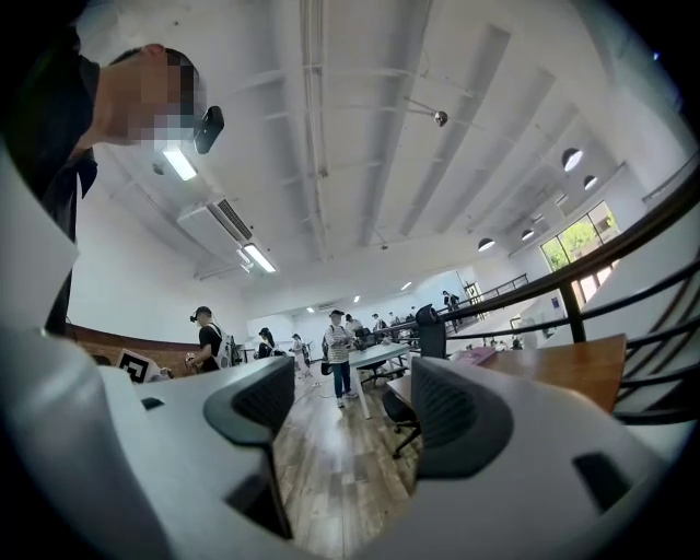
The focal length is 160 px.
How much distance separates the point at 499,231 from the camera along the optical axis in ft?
17.096

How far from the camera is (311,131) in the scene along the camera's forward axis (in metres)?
1.605

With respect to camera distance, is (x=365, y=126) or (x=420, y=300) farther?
(x=420, y=300)

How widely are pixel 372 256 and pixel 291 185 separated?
3.224 m

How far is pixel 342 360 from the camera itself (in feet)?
9.034

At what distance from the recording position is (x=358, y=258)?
16.438 ft

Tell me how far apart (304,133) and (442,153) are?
2.729 metres

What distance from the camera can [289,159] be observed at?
6.651 ft

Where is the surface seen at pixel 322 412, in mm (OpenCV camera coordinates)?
(-404, 2089, 2112)

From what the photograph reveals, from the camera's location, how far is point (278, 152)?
187.9cm

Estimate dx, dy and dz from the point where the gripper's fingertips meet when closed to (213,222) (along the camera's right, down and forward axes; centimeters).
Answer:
(-180.7, -80.1, 169.3)

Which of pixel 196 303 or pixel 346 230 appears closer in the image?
pixel 196 303

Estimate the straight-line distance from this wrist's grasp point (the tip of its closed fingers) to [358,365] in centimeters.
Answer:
202.8

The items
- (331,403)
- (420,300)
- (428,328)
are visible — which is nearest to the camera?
(428,328)

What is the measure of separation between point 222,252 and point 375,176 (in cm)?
309.3

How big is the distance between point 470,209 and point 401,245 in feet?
8.176

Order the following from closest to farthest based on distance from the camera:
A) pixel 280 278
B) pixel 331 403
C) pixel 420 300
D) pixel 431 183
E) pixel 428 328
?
pixel 428 328
pixel 331 403
pixel 431 183
pixel 280 278
pixel 420 300

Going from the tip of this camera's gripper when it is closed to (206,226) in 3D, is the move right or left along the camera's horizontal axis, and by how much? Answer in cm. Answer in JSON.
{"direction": "left", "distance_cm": 195.2}

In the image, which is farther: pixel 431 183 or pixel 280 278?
pixel 280 278

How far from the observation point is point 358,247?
509.8 cm

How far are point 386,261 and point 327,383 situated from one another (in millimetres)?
3845

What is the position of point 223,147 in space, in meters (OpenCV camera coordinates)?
(-1.614, -1.697, 1.484)

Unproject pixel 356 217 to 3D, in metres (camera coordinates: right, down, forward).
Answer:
(0.185, -1.455, 3.795)

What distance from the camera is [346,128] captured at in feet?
6.181

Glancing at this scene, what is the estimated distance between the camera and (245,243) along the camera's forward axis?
8.202 feet

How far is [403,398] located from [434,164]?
400.4cm

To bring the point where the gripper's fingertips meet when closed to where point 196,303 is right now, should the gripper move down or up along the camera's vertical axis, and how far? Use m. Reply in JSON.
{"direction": "down", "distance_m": 0.466}
